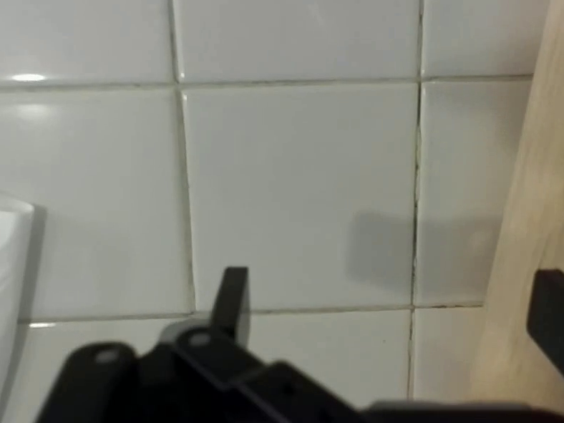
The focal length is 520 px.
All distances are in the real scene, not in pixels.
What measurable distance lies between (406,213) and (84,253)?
0.518 ft

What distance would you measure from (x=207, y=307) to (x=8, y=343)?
9.7 centimetres

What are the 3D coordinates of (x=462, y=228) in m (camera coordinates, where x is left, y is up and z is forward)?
(-0.089, -0.009, 0.257)

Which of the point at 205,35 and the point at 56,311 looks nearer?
the point at 205,35

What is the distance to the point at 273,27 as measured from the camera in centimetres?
23.8

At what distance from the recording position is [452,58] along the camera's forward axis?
0.241 metres

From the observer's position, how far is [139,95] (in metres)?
0.243

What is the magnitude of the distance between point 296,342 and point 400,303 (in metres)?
0.057

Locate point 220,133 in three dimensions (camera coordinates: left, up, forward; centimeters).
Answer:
(2.9, 3.6, 24.7)

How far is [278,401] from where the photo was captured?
0.287 feet

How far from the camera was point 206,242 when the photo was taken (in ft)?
0.844

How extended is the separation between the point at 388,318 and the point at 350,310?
0.020 m

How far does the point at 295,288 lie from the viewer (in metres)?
0.263

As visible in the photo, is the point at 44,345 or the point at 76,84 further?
the point at 44,345

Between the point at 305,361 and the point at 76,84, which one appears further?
the point at 305,361

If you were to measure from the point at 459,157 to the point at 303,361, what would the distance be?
0.129m

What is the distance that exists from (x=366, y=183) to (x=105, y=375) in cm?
17.5

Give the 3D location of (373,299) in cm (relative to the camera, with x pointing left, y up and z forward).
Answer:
(-4.6, -4.5, 26.4)

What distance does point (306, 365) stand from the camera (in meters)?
0.271

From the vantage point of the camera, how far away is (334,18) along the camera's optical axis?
23.8 centimetres

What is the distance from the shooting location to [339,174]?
252 millimetres
